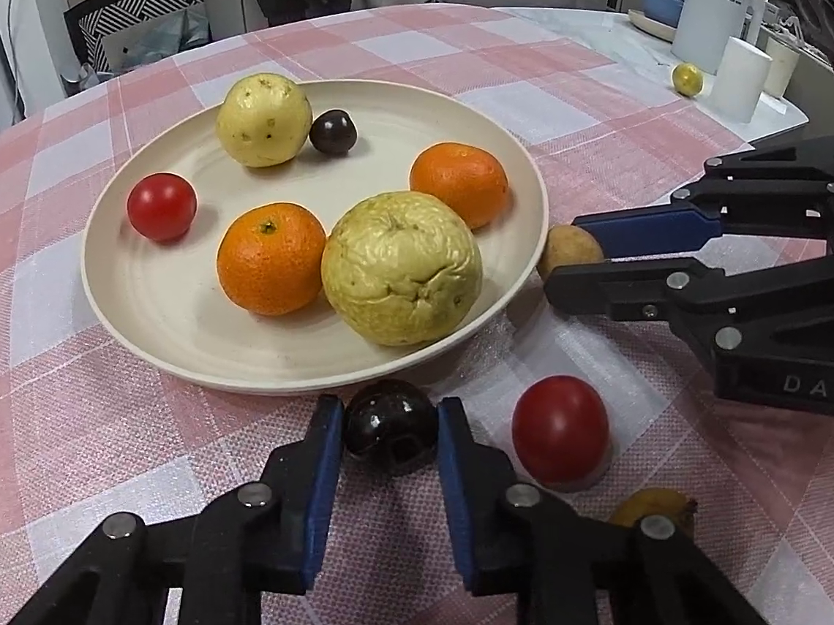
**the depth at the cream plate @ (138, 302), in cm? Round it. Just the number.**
16

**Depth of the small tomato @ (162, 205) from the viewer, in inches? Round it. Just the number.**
7

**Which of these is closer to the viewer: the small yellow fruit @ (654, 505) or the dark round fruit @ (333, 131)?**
small yellow fruit

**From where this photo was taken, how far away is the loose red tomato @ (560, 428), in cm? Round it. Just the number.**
11

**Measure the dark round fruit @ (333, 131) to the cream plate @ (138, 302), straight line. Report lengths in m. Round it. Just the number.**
0.12

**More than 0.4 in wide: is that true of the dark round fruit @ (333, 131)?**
yep

